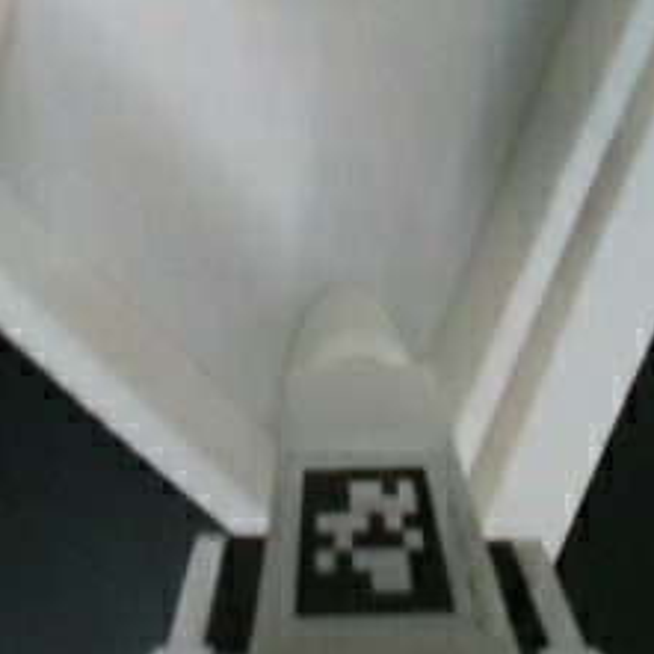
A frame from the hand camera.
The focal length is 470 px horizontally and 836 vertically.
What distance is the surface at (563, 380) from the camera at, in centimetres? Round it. Roughly 11 cm from the viewpoint.
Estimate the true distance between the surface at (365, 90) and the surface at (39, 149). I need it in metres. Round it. Close to 0.08 m.
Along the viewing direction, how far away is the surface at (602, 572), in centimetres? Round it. 15 cm from the camera.
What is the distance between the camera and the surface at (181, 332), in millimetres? The camera is 130 mm from the surface at (181, 332).
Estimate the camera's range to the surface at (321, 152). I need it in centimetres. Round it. Close to 12 cm.
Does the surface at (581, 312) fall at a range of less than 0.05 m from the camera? Nope.
